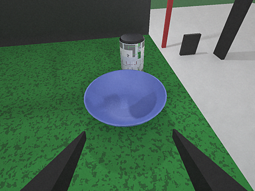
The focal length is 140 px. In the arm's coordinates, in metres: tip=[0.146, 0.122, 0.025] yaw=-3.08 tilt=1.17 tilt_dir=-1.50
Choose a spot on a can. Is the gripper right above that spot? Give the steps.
Can: at (132, 51)
Spot straight below the gripper: (130, 166)
Offset right in the image ~ 0.011 m
Offset up in the image ~ 0.239 m
Image right, in the arm's axes = (cos(yaw), sin(yaw)) = (cos(-3.08), sin(-3.08)) = (-0.998, -0.062)
Image up, in the arm's axes = (-sin(yaw), cos(yaw)) = (0.062, -0.998)
Move = offset right * image right + offset up * image up = 0.011 * (-0.998, -0.062) + 0.239 * (0.062, -0.998) = (0.004, -0.239) m
Target = tip + move = (0.146, 0.122) + (0.004, -0.239) = (0.150, -0.117) m
Distance to move = sqrt(0.004**2 + (-0.239)**2) = 0.239 m
Lined up (within 0.02 m)? 0.239 >= 0.02, so no
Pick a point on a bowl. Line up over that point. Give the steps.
Bowl: at (125, 98)
Spot straight below the gripper: (130, 166)
Offset right in the image ~ -0.010 m
Offset up in the image ~ 0.168 m
Image right, in the arm's axes = (cos(yaw), sin(yaw)) = (cos(-3.08), sin(-3.08)) = (-0.998, -0.062)
Image up, in the arm's axes = (-sin(yaw), cos(yaw)) = (0.062, -0.998)
Move = offset right * image right + offset up * image up = -0.010 * (-0.998, -0.062) + 0.168 * (0.062, -0.998) = (0.020, -0.167) m
Target = tip + move = (0.146, 0.122) + (0.020, -0.167) = (0.166, -0.045) m
Distance to move = sqrt(0.020**2 + (-0.167)**2) = 0.168 m
Lined up before moving (within 0.02 m)? 0.168 >= 0.02, so no
